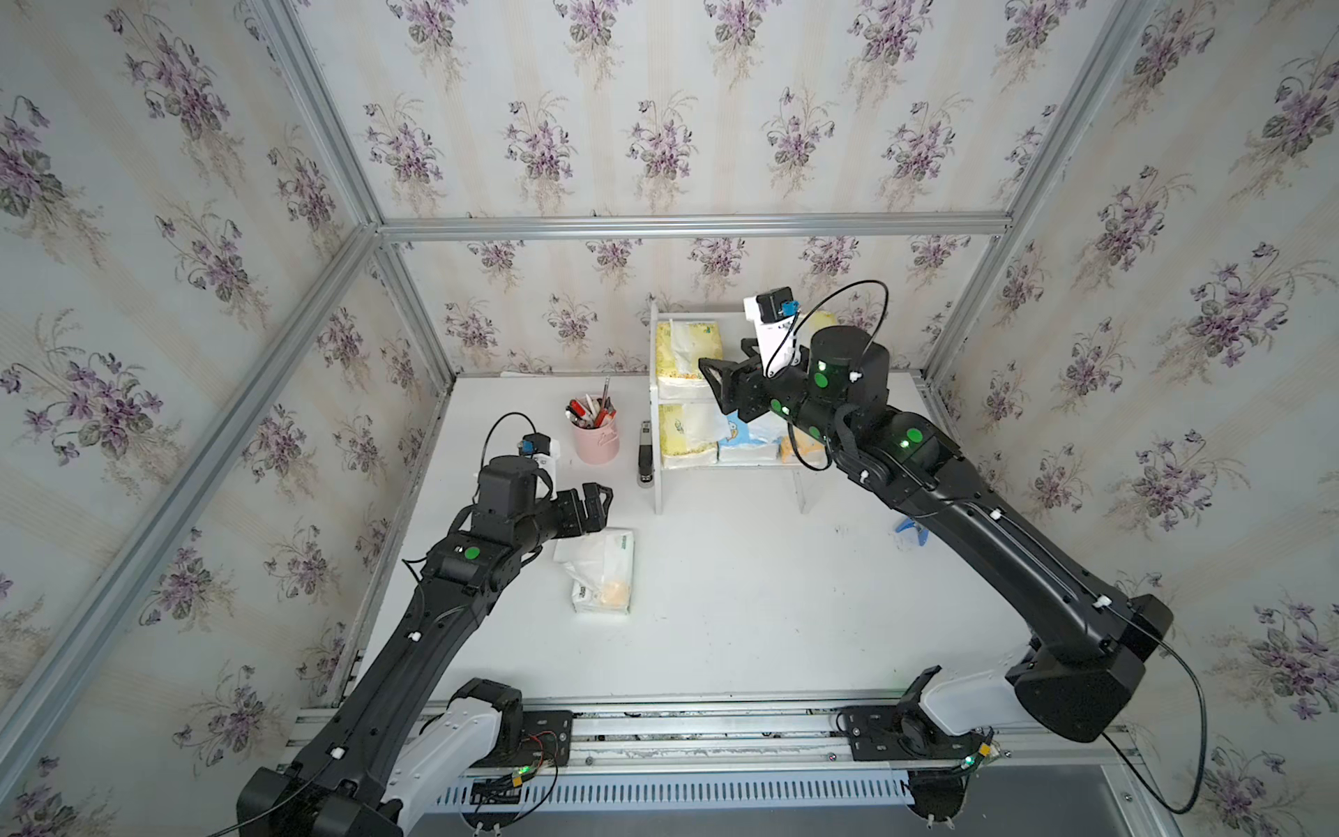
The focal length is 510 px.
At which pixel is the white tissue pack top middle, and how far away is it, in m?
(598, 563), 0.871 m
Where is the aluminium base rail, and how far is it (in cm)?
(647, 755), 73.4 cm
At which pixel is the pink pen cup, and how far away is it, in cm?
(595, 446), 100.9 cm
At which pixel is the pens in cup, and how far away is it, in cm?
(588, 413), 102.2 cm
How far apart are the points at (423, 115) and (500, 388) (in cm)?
57.9
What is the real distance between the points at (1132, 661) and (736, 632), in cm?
54.4
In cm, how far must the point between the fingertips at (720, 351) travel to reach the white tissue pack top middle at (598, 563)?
44.0
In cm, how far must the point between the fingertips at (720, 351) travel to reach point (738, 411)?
10.3
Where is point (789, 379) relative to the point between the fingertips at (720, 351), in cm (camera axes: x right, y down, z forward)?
6.5, 4.4, -9.8
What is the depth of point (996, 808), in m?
0.706
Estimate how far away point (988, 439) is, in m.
1.078
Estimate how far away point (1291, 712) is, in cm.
56.6
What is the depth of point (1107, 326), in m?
0.798
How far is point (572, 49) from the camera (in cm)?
77.4
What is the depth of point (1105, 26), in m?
0.756
